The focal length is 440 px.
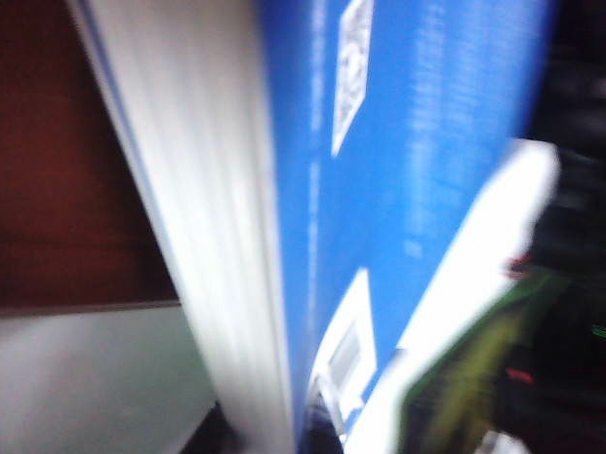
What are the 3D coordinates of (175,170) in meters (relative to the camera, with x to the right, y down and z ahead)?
(-0.020, -0.009, 0.070)

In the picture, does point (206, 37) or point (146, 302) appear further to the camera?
point (146, 302)

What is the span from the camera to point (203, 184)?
2.75 inches

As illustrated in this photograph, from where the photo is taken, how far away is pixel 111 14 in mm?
63

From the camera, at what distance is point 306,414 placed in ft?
0.28

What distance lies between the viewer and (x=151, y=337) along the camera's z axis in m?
0.13

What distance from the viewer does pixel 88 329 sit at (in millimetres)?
113

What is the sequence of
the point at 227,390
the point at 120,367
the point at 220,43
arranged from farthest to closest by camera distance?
the point at 120,367 > the point at 227,390 > the point at 220,43

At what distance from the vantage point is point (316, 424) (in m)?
0.08

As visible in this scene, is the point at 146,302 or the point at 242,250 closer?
the point at 242,250

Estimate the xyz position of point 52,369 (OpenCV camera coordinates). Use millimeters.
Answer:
(-61, 35, 109)

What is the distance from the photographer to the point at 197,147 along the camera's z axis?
68mm

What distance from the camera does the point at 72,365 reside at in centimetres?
11.3

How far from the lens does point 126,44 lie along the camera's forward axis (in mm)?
64

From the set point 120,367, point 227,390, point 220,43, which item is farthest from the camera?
point 120,367

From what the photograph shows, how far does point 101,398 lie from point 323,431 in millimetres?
69

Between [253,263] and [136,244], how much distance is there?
0.184 feet

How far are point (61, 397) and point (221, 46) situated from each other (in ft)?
0.32

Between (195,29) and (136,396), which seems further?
(136,396)

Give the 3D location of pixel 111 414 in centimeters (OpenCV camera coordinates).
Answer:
(-5.2, 5.1, 12.3)

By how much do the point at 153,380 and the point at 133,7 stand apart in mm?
103

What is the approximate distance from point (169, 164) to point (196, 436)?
0.05 metres
